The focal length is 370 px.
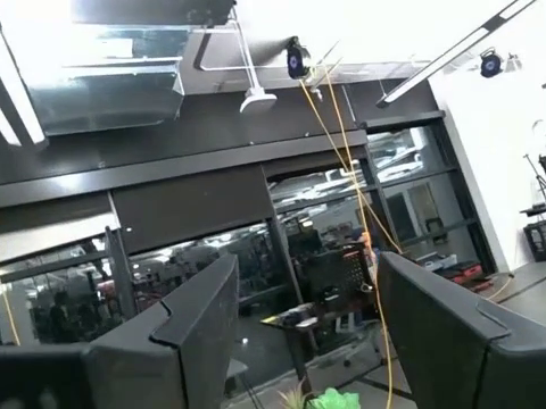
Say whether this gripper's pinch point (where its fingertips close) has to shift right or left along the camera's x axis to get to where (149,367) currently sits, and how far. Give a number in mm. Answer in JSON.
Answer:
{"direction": "left", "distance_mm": 28}

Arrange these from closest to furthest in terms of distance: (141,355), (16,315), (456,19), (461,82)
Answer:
1. (141,355)
2. (16,315)
3. (456,19)
4. (461,82)

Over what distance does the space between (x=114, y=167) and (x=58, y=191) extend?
534 mm

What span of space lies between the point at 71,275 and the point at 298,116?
3.02 metres

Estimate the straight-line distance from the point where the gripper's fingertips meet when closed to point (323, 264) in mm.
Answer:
2629

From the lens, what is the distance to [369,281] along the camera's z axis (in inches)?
109.57

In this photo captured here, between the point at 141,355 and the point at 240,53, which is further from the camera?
the point at 240,53

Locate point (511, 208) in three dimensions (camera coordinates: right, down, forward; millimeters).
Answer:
(3466, 59, 5299)

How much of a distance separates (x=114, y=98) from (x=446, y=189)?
4678 mm

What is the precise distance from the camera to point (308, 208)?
14.807 feet

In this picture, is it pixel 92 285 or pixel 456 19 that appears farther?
pixel 456 19

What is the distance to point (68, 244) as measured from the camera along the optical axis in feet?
11.34

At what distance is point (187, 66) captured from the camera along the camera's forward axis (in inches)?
140.21

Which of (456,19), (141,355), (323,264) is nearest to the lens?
(141,355)

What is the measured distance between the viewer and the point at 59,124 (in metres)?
3.16

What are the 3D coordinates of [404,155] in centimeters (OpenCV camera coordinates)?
(191.7, -72.0, 536.4)

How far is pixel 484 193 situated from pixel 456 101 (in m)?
1.40

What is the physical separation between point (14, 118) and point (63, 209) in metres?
1.52

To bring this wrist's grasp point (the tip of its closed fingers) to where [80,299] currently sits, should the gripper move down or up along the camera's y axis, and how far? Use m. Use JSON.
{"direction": "down", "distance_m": 0.859}

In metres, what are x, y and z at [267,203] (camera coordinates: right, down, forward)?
(-0.054, -0.006, 4.122)

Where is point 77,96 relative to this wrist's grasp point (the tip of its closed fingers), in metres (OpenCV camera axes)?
(-1.516, -0.856, 2.746)

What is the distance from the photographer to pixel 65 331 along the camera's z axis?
3330mm

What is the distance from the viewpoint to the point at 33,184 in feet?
11.02

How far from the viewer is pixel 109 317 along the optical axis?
11.399 feet

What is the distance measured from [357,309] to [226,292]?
9.181ft

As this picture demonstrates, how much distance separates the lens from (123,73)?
2.75m
